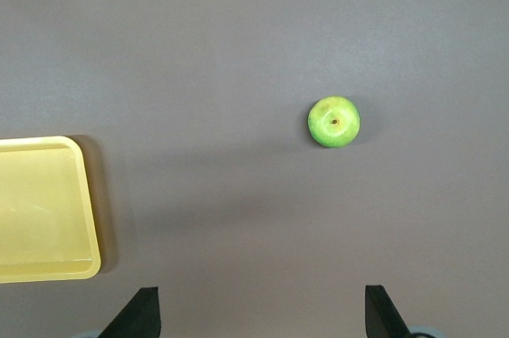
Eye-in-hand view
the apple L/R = right
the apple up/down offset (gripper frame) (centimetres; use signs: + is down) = -8.8
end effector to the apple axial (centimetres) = 38.1
